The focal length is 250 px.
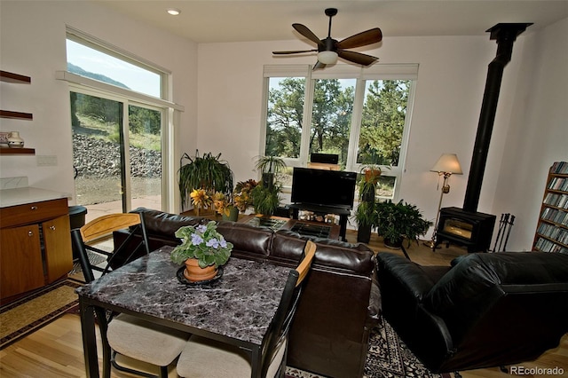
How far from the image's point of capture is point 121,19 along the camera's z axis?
3.46 metres

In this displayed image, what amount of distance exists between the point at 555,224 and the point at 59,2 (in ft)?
19.4

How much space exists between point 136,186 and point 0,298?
2.25 meters

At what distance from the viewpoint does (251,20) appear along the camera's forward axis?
365cm

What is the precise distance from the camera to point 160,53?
4.09 meters

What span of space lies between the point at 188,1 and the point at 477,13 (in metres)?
3.57

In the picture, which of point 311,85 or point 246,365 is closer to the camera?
point 246,365

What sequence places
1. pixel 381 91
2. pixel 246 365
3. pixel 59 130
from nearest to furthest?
pixel 246 365, pixel 59 130, pixel 381 91

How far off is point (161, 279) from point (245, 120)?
405 centimetres

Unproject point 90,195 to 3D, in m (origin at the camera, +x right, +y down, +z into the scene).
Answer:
(-2.61, 0.09, 3.41)

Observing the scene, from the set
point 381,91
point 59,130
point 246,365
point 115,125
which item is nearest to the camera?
point 246,365

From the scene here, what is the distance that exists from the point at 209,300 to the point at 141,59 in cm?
407

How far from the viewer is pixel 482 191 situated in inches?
160

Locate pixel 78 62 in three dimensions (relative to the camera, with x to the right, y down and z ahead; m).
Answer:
(-2.50, -1.54, 3.08)

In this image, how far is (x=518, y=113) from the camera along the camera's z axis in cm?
364

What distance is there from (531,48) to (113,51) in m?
5.78

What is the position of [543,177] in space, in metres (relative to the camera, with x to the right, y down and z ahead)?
(3.18, -0.14, 3.11)

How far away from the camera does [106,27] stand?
10.8 feet

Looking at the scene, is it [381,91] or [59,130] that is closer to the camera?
[59,130]

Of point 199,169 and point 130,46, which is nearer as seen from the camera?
point 130,46

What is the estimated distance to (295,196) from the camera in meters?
4.29

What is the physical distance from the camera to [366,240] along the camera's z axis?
161 inches

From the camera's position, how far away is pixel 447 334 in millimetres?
1449
